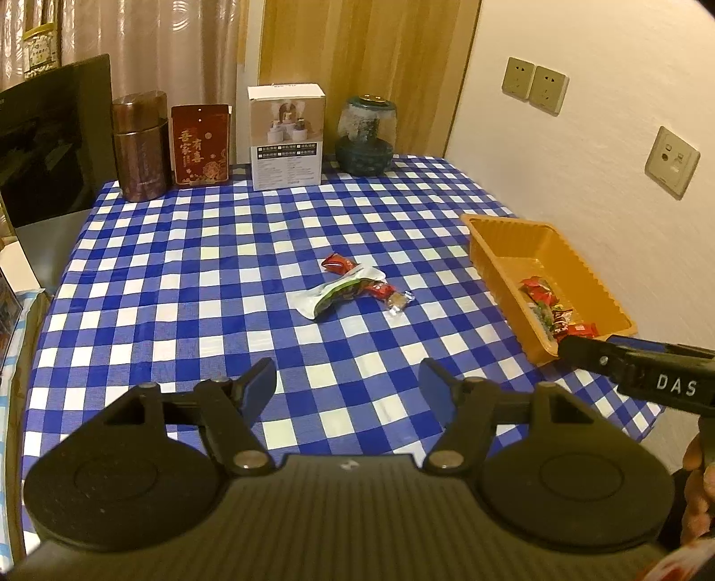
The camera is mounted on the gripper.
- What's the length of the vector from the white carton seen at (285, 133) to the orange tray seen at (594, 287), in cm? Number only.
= 57.0
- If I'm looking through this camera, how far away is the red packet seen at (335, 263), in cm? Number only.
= 43.7
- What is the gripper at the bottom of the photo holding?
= The gripper is open and isn't holding anything.
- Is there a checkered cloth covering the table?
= Yes
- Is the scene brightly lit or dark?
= Brightly lit
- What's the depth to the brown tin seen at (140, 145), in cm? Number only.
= 45.6
